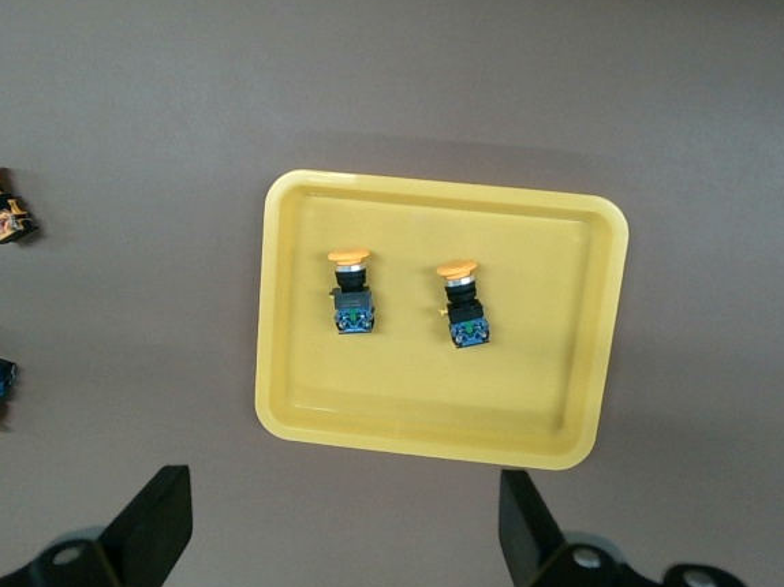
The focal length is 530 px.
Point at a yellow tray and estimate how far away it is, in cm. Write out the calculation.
Pixel: (422, 411)
Endpoints: (260, 304), (613, 337)
Size in pixels = √((613 - 260)² + (337 - 304)²) = 355 px
Actual size ≈ 33.2 cm
Depth = focal length · actual size / size in pixels = 530 · 33.2 / 355 = 49.6 cm
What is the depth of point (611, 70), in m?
0.476
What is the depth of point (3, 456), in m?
0.584
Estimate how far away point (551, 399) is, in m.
0.529
